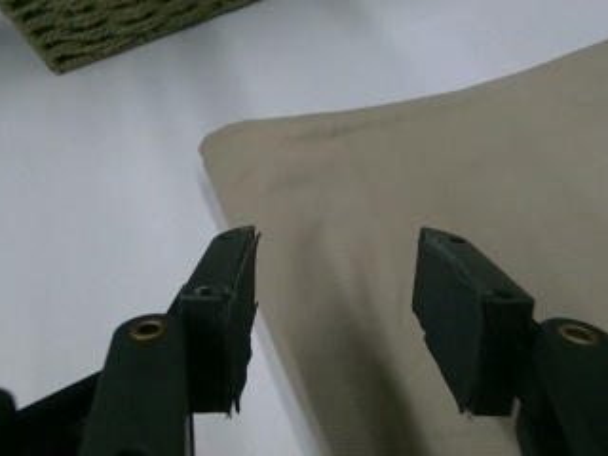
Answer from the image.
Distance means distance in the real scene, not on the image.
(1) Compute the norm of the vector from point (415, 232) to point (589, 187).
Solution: 6.9 cm
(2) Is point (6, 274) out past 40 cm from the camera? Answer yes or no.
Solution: no
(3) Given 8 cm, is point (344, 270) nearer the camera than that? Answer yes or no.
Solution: no
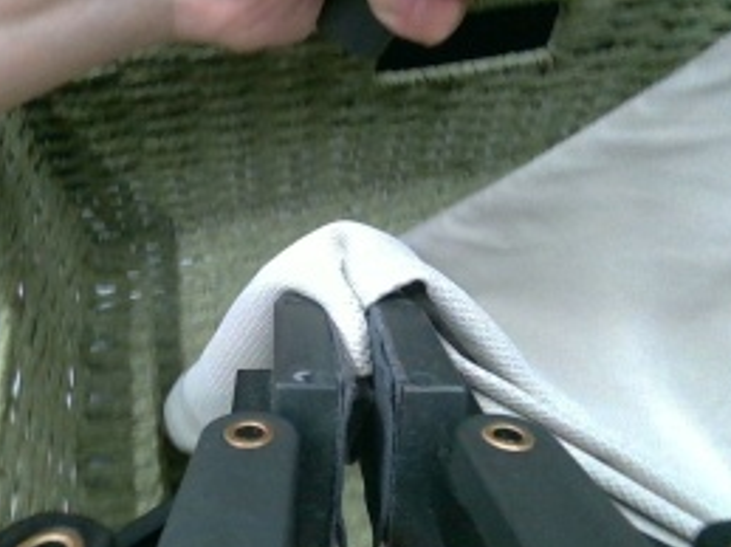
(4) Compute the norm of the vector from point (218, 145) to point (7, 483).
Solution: 16.4 cm
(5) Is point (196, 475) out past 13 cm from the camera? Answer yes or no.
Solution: no
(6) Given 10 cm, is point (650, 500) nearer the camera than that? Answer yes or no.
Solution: yes
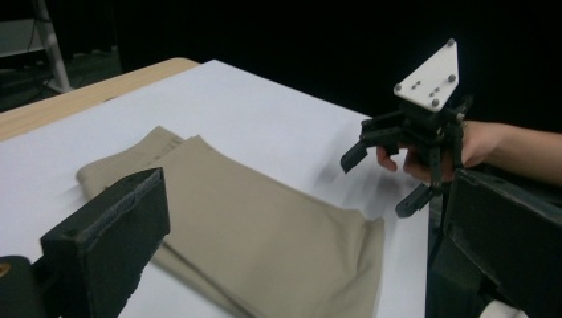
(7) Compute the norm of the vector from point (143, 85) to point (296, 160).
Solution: 34.9 cm
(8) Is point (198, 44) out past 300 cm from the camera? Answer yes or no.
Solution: no
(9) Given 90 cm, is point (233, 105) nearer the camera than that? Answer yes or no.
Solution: yes
